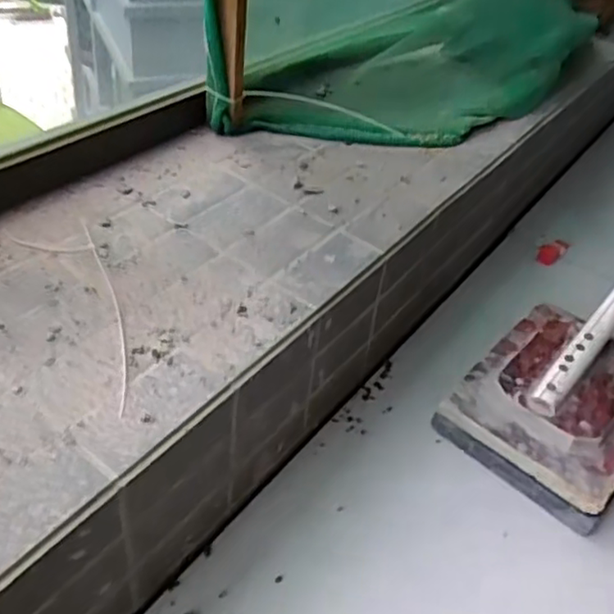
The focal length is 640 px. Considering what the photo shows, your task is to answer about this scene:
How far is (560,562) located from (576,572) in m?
0.013

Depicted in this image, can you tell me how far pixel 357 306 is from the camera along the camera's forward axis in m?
0.561

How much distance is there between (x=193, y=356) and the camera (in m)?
0.442

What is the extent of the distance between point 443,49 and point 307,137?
34.7 centimetres

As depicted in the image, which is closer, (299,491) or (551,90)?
(299,491)

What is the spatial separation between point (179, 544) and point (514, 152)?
566 millimetres

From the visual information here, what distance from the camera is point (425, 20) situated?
3.025ft

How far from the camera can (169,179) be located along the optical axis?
23.47 inches

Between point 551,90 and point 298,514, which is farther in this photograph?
point 551,90

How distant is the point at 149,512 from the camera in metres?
0.418

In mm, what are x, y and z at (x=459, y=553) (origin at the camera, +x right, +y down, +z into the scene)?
(124, 201, 544)

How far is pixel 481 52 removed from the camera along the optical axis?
0.832m

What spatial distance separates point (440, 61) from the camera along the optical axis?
0.883 metres

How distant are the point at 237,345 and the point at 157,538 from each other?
14.2 centimetres

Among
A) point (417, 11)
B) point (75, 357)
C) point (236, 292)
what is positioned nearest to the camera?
point (75, 357)

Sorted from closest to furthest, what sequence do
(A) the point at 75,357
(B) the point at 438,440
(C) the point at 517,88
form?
(A) the point at 75,357 → (B) the point at 438,440 → (C) the point at 517,88

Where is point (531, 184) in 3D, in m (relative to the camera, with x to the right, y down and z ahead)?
(0.322, -0.177, 0.935)

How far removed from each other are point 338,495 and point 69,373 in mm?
265

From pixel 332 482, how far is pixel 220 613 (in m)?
0.146

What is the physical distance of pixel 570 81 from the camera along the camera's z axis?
0.883 m

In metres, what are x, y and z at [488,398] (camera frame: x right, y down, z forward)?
(0.170, 0.085, 0.618)

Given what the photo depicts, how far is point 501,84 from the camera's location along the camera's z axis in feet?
2.692

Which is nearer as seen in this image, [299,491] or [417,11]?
[299,491]
